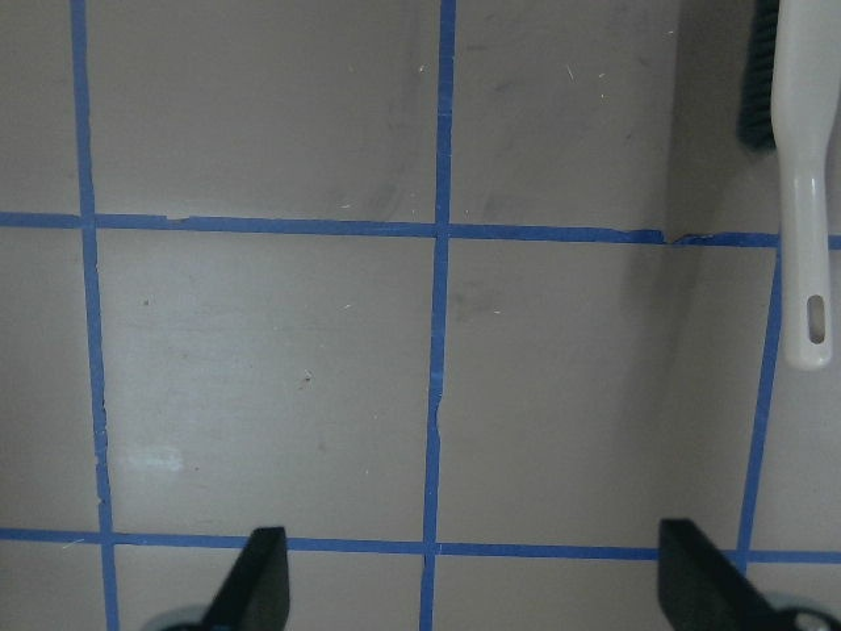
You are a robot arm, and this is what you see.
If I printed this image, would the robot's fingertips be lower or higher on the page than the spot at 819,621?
higher

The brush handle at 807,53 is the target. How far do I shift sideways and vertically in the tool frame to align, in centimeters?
right by 20.6 cm and up by 18.9 cm

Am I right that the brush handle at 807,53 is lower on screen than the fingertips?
no

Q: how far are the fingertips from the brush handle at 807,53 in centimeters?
34.9 cm

